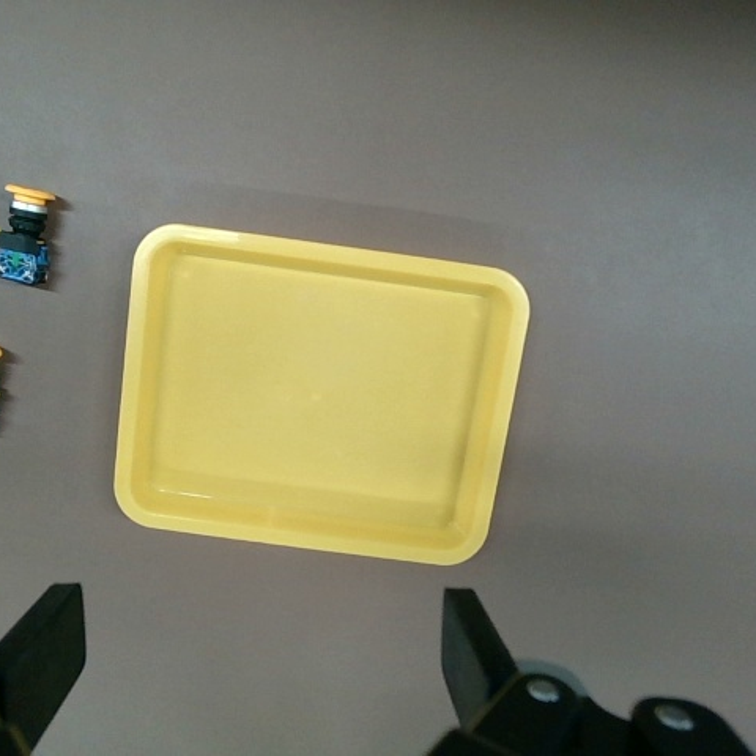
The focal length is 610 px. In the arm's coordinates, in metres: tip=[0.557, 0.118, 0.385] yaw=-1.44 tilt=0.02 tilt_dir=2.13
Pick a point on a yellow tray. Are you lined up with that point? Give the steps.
Yellow tray: at (318, 389)
Going straight down, the gripper lands at: (302, 393)
Error right in the image ≈ 0.015 m
Error up in the image ≈ 0.003 m
Image right, in the arm's axes = (cos(yaw), sin(yaw)) = (cos(-1.44), sin(-1.44)) = (0.130, -0.991)
Image up, in the arm's axes = (-sin(yaw), cos(yaw)) = (0.991, 0.130)
Move = error right * image right + error up * image up = 0.015 * (0.130, -0.991) + 0.003 * (0.991, 0.130) = (0.005, -0.014) m
Goal = tip + move = (0.557, 0.118) + (0.005, -0.014) = (0.562, 0.104) m
Distance to move = sqrt(0.005^2 + (-0.014)^2) = 0.015 m
Lined up (within 0.02 m)? 0.015 < 0.02, so yes
